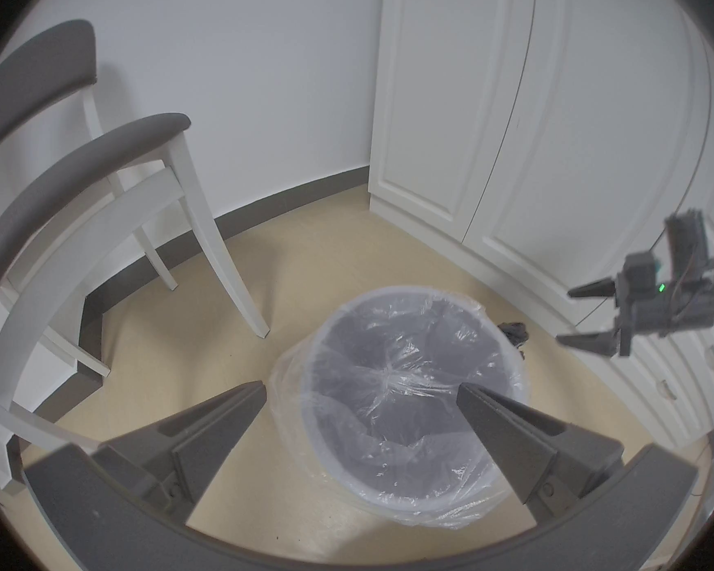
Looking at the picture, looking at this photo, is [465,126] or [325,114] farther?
[325,114]

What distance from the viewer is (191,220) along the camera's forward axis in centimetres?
22.2

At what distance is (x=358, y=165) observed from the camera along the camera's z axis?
0.893 m

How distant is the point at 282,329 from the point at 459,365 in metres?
0.381

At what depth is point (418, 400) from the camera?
9.52 inches

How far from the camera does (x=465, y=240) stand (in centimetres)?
55.8

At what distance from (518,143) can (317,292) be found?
0.593 meters

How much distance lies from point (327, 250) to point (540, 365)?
698 millimetres

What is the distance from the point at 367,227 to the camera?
74.9 centimetres

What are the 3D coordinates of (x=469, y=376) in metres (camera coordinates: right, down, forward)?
(0.138, 0.113, 0.230)

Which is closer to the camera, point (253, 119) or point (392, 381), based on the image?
point (392, 381)

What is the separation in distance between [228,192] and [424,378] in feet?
2.432

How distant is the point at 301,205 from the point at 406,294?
72.6 centimetres

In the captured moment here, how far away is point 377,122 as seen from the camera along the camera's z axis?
552 mm

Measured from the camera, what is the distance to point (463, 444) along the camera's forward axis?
0.534 feet

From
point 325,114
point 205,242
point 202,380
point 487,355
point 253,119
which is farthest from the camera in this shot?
point 325,114

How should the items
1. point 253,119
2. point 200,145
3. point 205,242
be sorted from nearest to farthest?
point 205,242
point 200,145
point 253,119

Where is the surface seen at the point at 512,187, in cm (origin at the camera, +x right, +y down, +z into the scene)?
(35.6, -22.3, 38.5)

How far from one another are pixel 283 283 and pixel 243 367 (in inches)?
9.71

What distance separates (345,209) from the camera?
32.39 inches

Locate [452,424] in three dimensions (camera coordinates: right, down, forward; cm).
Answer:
(11.6, 17.0, 21.6)

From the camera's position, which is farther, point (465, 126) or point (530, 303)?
point (530, 303)

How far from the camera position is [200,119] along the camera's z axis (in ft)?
1.292
